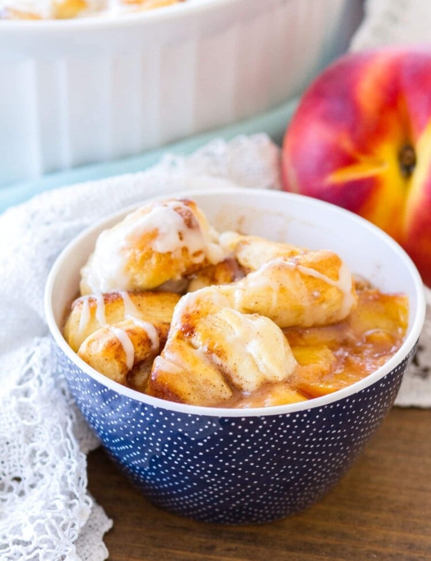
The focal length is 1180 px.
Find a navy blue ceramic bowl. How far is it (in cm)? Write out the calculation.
Location: (243, 439)
Edges: (143, 491), (384, 235)
Apparent size = √((384 − 143)² + (491 − 235)²) = 352 px
Real size ≈ 10.7 cm
Distance from the camera = focal length × real size / apparent size = 1180 × 10.7 / 352 = 35.9 cm
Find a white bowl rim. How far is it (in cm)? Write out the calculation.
Location: (239, 411)
Edges: (47, 316), (423, 322)
Apparent size = √((423 − 47)² + (322 − 316)²) = 376 px
Real size ≈ 11.3 cm
Distance from the camera = focal length × real size / apparent size = 1180 × 11.3 / 376 = 35.5 cm
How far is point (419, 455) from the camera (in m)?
0.410
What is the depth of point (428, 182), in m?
0.450
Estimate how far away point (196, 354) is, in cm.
34.6
